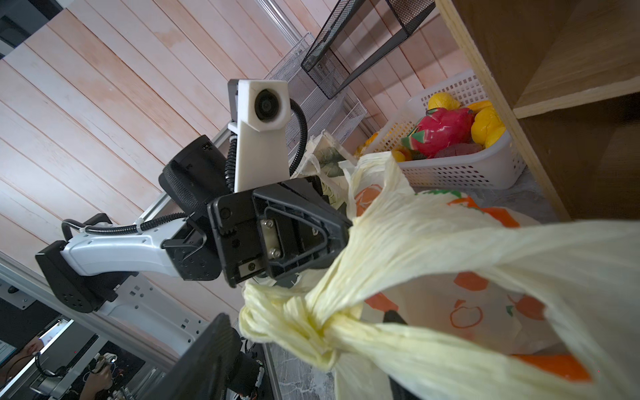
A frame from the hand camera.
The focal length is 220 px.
point 558,85 depth:
186 millimeters
closest to lens, point 157,96 or point 424,363:
point 424,363
distance from camera to point 274,377:
461 millimeters
direct distance point 424,363–point 82,191:
891 millimeters
